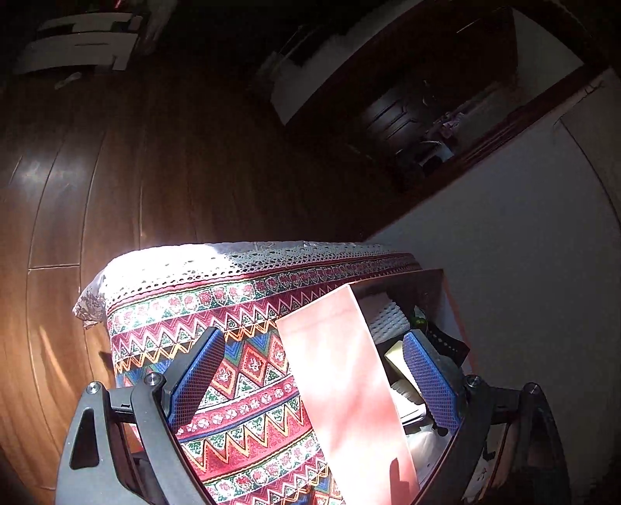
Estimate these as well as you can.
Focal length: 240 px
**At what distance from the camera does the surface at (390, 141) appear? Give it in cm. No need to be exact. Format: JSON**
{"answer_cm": 167}

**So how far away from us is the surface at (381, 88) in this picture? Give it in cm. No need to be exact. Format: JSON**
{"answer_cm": 114}

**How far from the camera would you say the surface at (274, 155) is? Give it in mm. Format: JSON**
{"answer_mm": 1361}

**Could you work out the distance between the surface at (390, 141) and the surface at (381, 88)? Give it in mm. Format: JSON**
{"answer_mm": 576}

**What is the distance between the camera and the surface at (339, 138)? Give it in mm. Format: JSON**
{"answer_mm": 1512}

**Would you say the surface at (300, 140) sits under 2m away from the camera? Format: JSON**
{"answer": true}

